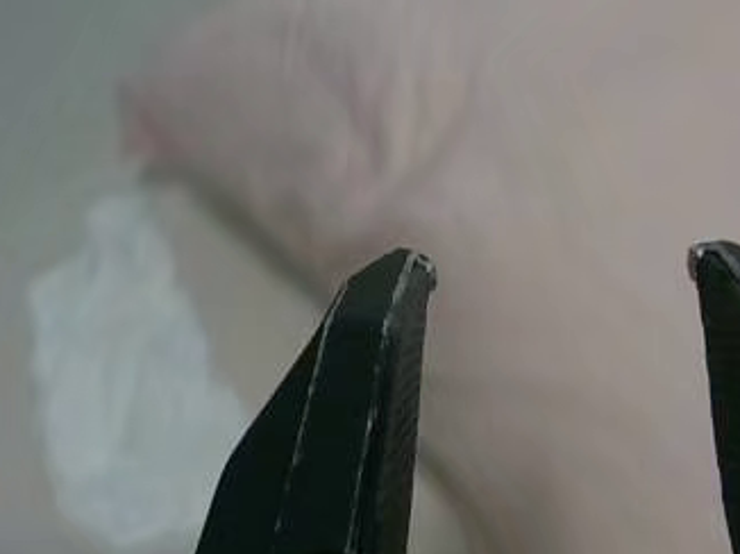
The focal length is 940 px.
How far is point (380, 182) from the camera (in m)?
0.32
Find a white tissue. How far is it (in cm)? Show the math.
Pixel: (141, 421)
Endpoints: (40, 428), (207, 351)
Span in pixels = √((207 - 40)² + (428 - 351)²) = 184 px
Real span ≈ 8.4 cm
Distance from the camera = focal length × real span / span in pixels = 940 × 8.4 / 184 = 42.9 cm
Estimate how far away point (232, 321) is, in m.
0.45
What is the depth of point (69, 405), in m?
0.44
